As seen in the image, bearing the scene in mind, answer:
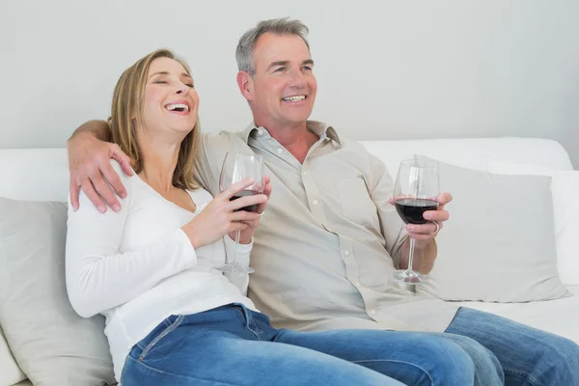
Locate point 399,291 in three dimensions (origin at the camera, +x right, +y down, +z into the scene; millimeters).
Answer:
(333, 301, 2170)

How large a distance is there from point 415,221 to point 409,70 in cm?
155

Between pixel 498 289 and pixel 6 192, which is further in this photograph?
pixel 498 289

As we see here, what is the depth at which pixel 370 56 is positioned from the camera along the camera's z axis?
3129mm

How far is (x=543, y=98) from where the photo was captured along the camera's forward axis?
3.49 meters

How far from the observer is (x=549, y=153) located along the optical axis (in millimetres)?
2967

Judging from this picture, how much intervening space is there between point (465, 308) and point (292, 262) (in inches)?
20.2

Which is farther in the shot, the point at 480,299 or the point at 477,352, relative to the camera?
the point at 480,299

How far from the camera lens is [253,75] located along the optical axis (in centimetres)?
236

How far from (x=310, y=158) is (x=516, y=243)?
0.85 meters

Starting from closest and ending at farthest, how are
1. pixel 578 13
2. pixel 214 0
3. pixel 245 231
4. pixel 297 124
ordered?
pixel 245 231 → pixel 297 124 → pixel 214 0 → pixel 578 13

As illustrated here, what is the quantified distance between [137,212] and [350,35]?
159 centimetres

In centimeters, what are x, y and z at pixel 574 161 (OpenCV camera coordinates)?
(146, -16, 366)

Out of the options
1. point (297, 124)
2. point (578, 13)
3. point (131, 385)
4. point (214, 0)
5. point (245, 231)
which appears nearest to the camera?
point (131, 385)

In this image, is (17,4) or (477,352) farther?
(17,4)

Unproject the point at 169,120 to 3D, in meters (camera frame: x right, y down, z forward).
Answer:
(-0.33, -0.20, 1.97)

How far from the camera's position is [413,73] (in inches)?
127

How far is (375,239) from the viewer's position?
2.23 meters

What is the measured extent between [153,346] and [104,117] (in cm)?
130

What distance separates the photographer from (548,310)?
242 centimetres

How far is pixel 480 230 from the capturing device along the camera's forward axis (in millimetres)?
2561

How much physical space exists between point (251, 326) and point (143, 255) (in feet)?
1.02

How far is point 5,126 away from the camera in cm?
253
